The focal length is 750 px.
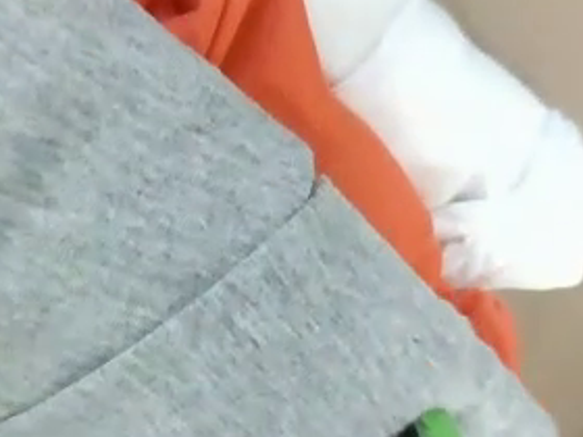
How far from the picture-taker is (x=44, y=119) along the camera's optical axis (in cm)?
10.7

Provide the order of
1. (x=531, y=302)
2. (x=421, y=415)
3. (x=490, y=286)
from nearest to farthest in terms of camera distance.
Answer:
(x=421, y=415), (x=490, y=286), (x=531, y=302)

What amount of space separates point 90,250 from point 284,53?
1.86 inches

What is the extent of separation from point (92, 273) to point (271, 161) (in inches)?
1.26

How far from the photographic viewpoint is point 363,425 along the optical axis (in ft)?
0.415

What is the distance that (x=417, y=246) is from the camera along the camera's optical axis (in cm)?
15.8

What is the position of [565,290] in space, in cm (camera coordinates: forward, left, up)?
(27.7, -10.5, -2.6)

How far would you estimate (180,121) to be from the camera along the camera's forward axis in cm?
11.1

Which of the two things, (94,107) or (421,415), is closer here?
(94,107)

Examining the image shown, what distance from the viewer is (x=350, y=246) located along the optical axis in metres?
0.117

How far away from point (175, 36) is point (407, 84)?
0.270ft

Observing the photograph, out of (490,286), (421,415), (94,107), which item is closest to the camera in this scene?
(94,107)

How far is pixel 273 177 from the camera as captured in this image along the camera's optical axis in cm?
11.4

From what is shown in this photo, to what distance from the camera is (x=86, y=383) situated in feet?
0.388

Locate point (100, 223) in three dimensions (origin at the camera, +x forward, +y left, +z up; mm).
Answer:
(111, 28, -1)

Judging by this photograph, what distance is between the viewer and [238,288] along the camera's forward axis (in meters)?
0.116

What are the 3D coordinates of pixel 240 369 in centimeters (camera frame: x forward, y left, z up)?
(12.0, 0.8, -2.4)

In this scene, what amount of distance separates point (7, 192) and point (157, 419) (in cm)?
4.4

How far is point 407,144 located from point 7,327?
108 mm

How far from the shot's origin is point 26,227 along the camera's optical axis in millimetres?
108

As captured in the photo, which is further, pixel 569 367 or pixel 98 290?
pixel 569 367

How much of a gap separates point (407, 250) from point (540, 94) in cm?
11.7
